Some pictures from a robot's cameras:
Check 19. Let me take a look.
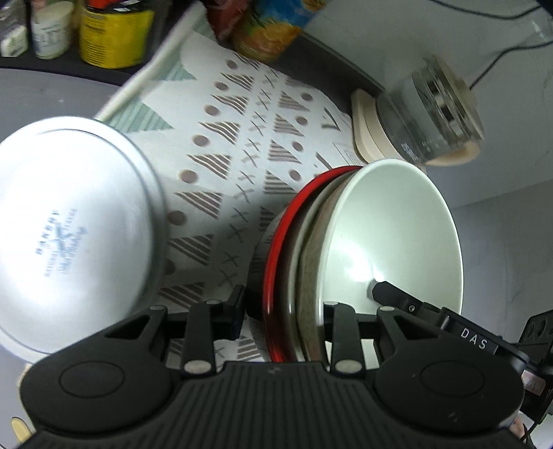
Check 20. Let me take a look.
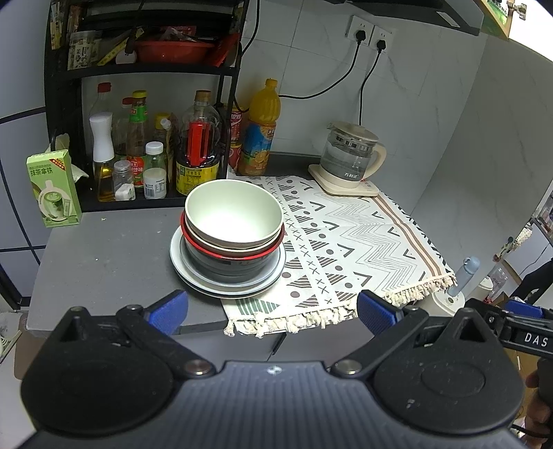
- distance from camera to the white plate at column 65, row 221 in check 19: 16.9 centimetres
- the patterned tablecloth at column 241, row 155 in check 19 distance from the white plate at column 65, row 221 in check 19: 19.3 centimetres
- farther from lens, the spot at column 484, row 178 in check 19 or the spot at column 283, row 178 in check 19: the spot at column 484, row 178 in check 19
